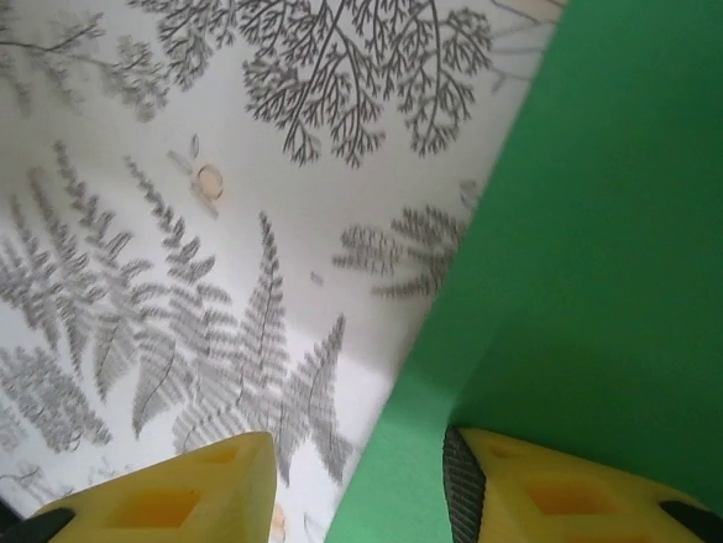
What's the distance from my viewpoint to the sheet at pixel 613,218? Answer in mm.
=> 71
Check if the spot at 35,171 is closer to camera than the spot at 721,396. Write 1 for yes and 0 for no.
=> 0
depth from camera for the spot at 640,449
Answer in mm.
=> 80
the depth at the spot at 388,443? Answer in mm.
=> 112
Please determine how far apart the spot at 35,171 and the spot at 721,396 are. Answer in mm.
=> 175
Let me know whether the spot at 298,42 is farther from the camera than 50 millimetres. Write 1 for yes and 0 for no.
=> 1
